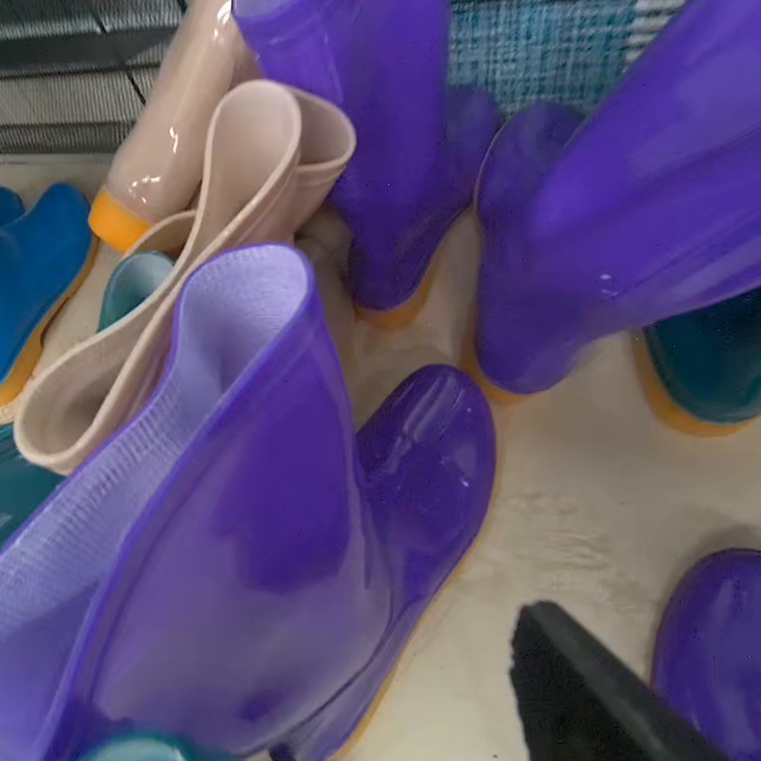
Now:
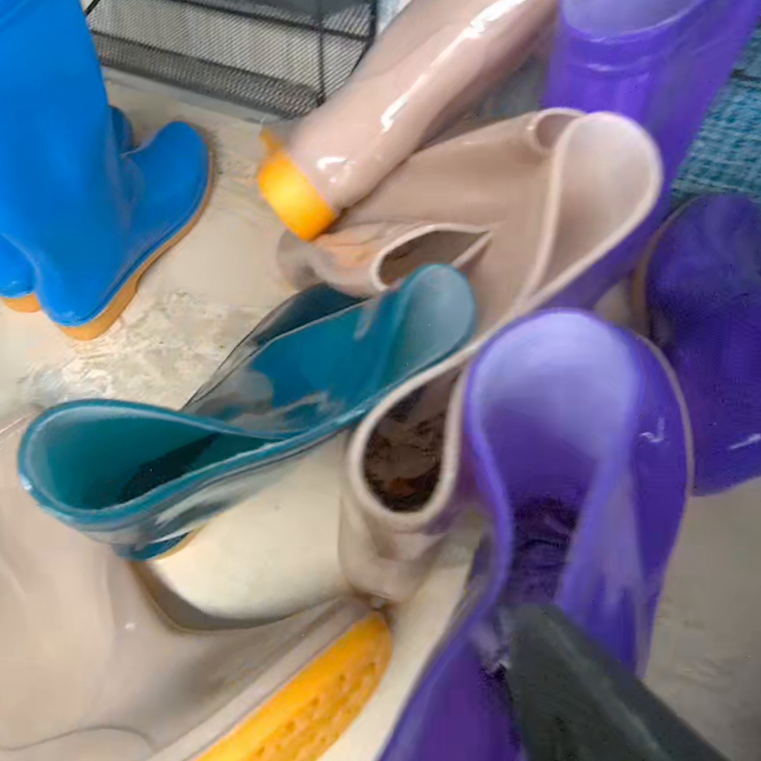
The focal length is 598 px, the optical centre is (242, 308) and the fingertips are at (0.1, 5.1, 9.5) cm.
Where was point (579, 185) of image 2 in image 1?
[230, 150]
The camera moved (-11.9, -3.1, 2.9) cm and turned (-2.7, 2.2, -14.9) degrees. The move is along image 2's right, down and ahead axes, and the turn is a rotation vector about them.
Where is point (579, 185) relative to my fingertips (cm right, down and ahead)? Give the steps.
In image 1: (230, 150)
Lens distortion: small
Corrected for the turn = (230, 150) rotated by (2.7, -2.2, 14.9) degrees = (252, 119)
Parallax in x = 252 - 579 = -327 px
Pixels from centre = 252 - 242 = 10 px
Depth = (focal length × move right - pixels from centre × move ahead) / parallax = (598 × (-11.9) - 10 × 2.9) / (-327) = (-7116.2 - 29) / (-327) = -7145.2 / (-327) = 21.9 cm
Right of the camera ≈ 12.4 cm
Down from the camera ≈ -4.2 cm
Offset = (right, down, depth) - fingertips = (12.4, -4.2, 21.9) - (0.1, 5.1, 9.5) = (12.3, -9.3, 12.4) cm
If I closed now, would that point be between the fingertips? no
